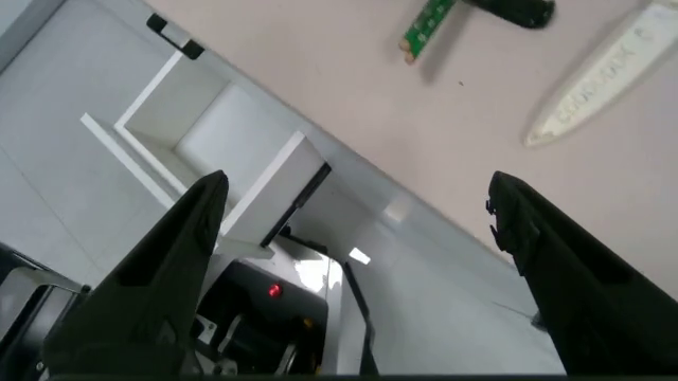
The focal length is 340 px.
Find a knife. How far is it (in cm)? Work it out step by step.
Pixel: (599, 82)
Endpoints: (586, 57), (621, 92)
Size in pixels = √((621 - 586)² + (92 - 57)²) = 49 px
True size ≈ 2.8 cm
Distance from the camera = focal length × true size / size in pixels = 340 × 2.8 / 49 = 19.4 cm
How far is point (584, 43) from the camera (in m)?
0.21
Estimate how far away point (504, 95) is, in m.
0.21
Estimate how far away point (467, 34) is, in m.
0.22
